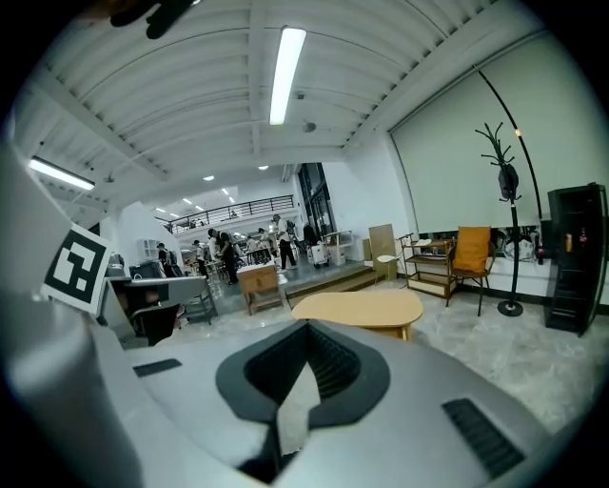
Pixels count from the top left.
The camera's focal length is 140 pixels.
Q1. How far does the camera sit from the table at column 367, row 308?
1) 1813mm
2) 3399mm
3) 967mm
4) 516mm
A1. 3

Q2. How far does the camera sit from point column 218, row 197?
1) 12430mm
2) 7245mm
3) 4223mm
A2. 3

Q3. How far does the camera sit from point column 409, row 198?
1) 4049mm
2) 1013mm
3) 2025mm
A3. 3

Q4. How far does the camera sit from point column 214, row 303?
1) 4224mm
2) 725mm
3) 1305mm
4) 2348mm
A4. 4

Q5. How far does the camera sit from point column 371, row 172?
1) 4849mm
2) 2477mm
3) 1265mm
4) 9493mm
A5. 2

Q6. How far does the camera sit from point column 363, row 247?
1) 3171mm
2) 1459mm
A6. 1

